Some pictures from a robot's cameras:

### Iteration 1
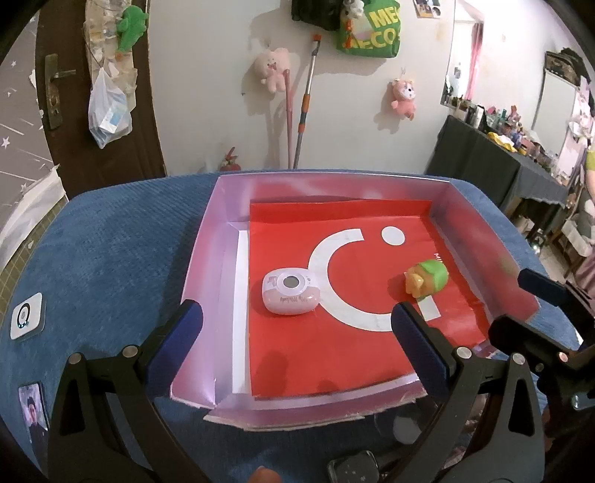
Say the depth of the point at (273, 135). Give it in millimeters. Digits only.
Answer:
1232
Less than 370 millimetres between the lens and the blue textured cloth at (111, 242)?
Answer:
yes
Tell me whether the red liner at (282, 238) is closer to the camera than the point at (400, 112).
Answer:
yes

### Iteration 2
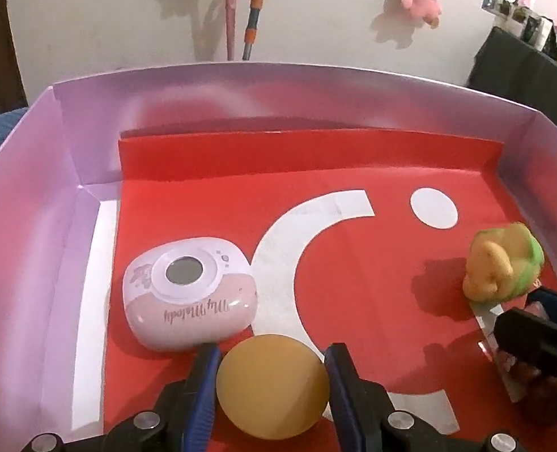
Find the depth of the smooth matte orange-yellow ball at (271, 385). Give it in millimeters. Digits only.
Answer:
99
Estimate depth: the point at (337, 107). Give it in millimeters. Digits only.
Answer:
183
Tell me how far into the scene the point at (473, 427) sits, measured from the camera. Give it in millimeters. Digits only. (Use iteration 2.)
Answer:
110

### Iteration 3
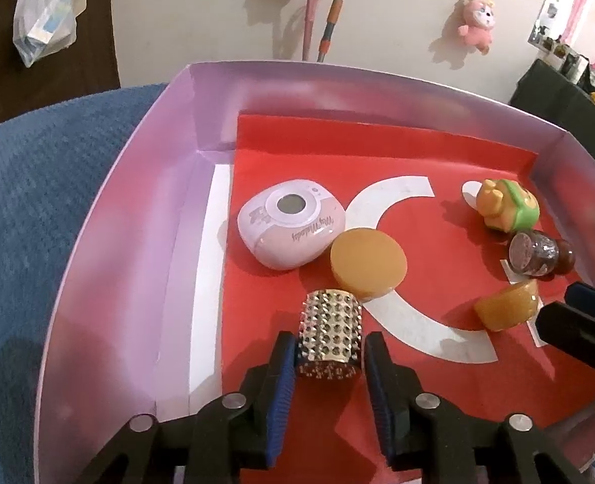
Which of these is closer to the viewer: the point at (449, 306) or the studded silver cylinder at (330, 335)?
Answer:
studded silver cylinder at (330, 335)
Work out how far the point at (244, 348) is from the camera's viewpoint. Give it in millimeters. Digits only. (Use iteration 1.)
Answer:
172

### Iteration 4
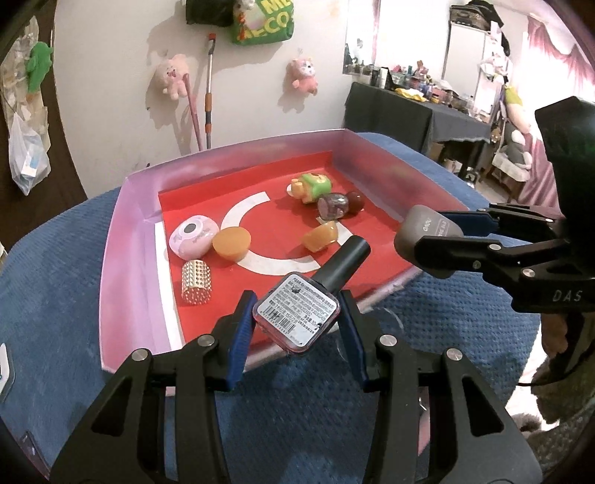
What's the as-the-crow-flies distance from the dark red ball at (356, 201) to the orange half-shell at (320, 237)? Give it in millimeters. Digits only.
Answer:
80
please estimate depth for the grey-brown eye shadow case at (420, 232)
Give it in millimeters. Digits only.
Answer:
128
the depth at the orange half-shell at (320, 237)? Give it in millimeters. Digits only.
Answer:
211
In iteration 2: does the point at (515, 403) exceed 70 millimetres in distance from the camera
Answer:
yes
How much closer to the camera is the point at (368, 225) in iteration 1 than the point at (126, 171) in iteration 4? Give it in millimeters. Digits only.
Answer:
748
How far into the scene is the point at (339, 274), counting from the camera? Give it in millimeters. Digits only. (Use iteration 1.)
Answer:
235
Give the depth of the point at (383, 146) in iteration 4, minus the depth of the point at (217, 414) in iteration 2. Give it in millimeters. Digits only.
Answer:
355
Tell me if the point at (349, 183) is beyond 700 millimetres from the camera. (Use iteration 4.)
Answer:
no
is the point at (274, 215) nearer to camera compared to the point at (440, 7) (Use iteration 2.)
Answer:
yes
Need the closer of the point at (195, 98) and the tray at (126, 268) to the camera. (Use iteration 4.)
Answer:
tray at (126, 268)
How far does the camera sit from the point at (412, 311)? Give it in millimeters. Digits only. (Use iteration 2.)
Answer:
149
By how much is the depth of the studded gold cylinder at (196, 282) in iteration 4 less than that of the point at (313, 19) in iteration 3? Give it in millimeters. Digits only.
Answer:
756
